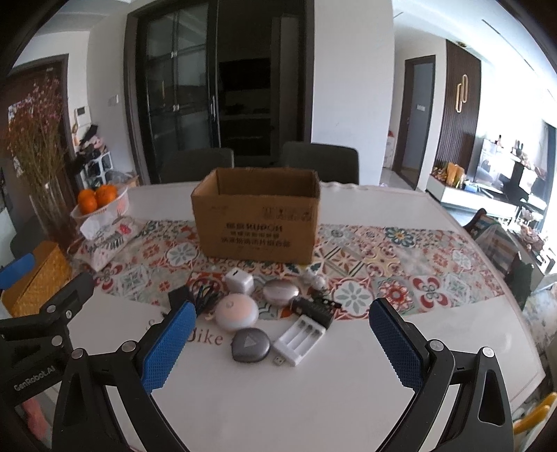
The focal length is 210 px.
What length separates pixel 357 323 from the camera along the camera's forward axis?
0.328 meters

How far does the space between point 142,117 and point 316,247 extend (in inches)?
76.88

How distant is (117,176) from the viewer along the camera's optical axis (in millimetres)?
1503

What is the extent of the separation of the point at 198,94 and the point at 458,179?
9.512 feet

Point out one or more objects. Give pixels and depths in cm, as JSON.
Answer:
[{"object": "open cardboard box", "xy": [257, 221], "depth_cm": 38.1}, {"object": "round white-and-pink puck", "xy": [237, 312], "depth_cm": 31.1}, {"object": "silver oval case", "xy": [281, 292], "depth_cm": 35.1}, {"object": "white cube plug", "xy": [238, 280], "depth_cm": 35.0}, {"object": "white battery charger", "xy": [302, 339], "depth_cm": 30.2}, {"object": "patterned runner", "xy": [400, 264], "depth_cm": 43.8}]

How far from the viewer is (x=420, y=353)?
0.060m

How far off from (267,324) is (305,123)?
145.3cm

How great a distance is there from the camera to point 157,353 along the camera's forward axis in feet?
0.221

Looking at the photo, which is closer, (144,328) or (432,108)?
(144,328)

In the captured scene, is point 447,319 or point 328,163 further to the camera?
point 328,163

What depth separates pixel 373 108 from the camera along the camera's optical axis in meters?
1.274

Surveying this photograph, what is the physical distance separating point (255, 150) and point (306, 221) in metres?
3.364

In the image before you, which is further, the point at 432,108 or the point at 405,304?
the point at 432,108

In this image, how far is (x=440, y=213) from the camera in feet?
2.125

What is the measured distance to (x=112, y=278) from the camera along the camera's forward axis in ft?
1.264

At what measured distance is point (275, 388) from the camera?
24.3 centimetres

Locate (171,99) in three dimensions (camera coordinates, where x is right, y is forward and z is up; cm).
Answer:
(-93.3, 135.2, 118.4)

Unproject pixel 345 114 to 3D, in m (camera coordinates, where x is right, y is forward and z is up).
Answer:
(0.468, 1.328, 0.914)
